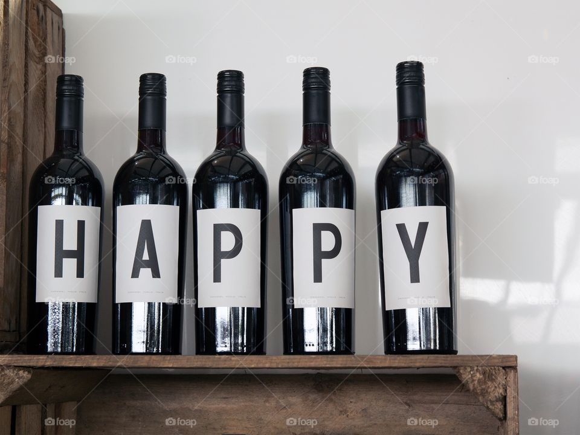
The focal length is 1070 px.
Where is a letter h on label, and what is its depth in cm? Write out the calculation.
Pixel: (69, 252)
Edge pixels: (62, 219), (77, 277)
Size in the image = sqrt((77 - 62)^2 + (277 - 219)^2) = 60 px
True size ≈ 6.4 cm
Depth = focal length * true size / size in the image = 1070 * 6.4 / 60 = 114.1 cm
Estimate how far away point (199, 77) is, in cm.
132.3
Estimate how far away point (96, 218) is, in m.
1.172
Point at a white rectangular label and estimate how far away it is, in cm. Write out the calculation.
Pixel: (415, 257)
Edge pixels: (413, 206), (417, 307)
Size in the image = sqrt((417 - 413)^2 + (307 - 206)^2) = 101 px
True size ≈ 10.5 cm
Depth = focal length * true size / size in the image = 1070 * 10.5 / 101 = 111.2 cm
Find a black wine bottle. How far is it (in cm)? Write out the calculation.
Pixel: (415, 231)
Edge pixels: (410, 61), (420, 351)
Size in the image = sqrt((420 - 410)^2 + (351 - 61)^2) = 290 px
True size ≈ 30.4 cm
Depth = focal length * true size / size in the image = 1070 * 30.4 / 290 = 112.2 cm
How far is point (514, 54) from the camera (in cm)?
129.7
